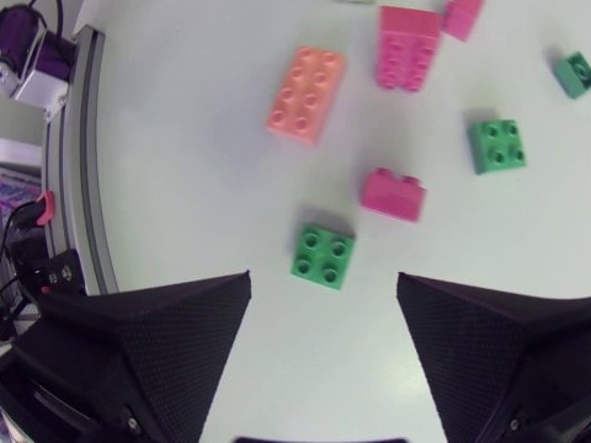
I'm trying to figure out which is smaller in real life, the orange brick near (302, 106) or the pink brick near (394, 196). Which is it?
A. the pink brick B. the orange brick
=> A
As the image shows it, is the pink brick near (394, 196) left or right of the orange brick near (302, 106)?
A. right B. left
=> A
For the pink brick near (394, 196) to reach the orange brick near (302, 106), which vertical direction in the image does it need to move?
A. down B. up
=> B
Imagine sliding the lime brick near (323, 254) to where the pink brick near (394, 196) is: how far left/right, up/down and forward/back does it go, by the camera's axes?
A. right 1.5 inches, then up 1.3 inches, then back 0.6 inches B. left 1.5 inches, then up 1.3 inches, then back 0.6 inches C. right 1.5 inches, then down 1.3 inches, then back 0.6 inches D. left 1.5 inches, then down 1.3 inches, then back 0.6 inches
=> A
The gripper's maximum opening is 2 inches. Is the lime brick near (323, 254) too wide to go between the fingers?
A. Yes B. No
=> B
